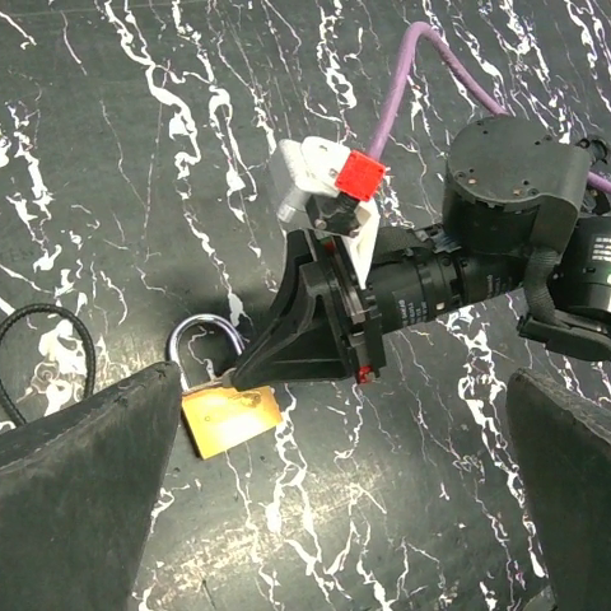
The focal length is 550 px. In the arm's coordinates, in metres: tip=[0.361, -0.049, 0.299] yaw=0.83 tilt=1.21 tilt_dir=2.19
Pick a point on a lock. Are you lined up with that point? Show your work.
Lock: pixel (231, 414)
Where the gripper would land if lowered straight down: (153, 431)
Offset right in the picture ≈ 0.050 m
Offset up in the picture ≈ 0.013 m
Picture right, in the arm's axes = (cos(yaw), sin(yaw)) = (cos(0.83), sin(0.83)) = (0.675, 0.738)
Picture up, in the arm's axes = (-sin(yaw), cos(yaw)) = (-0.738, 0.675)
Move = offset right × picture right + offset up × picture up = 0.050 × (0.675, 0.738) + 0.013 × (-0.738, 0.675) = (0.024, 0.046) m
Goal = tip + move = (0.361, -0.049) + (0.024, 0.046) = (0.385, -0.003) m
Length of the move = √(0.024² + 0.046²) = 0.052 m
Lined up (within 0.02 m)? 0.052 ≥ 0.02, so no
